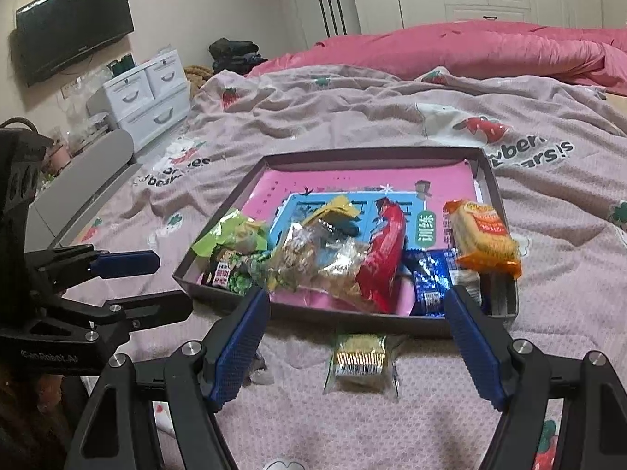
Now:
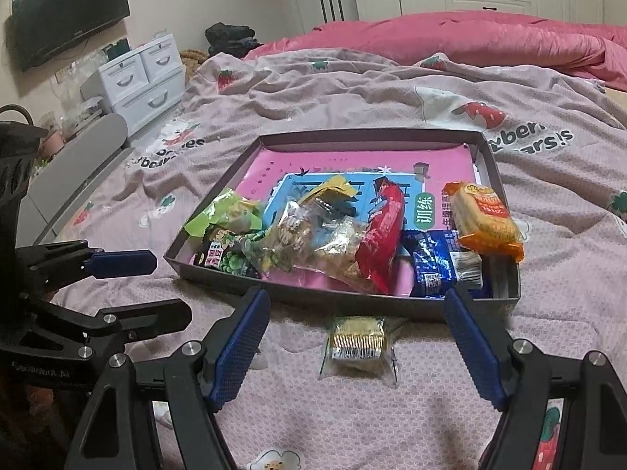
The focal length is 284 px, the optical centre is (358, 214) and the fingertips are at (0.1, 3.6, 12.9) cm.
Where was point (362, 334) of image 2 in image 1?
[364, 351]
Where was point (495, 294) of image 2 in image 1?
[494, 311]
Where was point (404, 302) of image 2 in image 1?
[404, 320]
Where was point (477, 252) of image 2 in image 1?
[476, 270]
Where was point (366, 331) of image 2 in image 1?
[368, 349]
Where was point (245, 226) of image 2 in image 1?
[250, 247]
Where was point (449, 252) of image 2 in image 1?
[449, 271]
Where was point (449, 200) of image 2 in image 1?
[450, 218]
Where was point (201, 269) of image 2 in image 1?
[209, 289]
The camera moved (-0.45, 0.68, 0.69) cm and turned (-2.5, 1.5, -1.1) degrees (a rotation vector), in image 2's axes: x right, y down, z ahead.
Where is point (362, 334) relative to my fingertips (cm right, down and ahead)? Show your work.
Same point in image 1: (364, 351)
Lens distortion: small
With the camera's turn undone = (364, 351) rotated by (2.5, -1.5, 1.1) degrees = (354, 336)
Shift in x = 354 - 362 = -8 px, too small to triangulate
Depth: about 16.7 cm
Right of the camera: about 0.2 cm
Down from the camera: about 7.5 cm
Offset = (right, down, depth) - fingertips = (0.2, 7.5, 16.7) - (0.1, 3.6, 12.9) = (0.1, 3.9, 3.8) cm
Is that point where the fingertips would close? no
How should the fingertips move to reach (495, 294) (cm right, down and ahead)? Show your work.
Same point in image 1: (494, 311)
Lens distortion: too large to triangulate
Depth: about 17.5 cm
Right of the camera: about 9.5 cm
Down from the camera: about 5.6 cm
Offset = (right, down, depth) - fingertips = (9.5, 5.6, 17.5) - (0.1, 3.6, 12.9) = (9.4, 2.0, 4.6) cm
Is that point where the fingertips would close? no
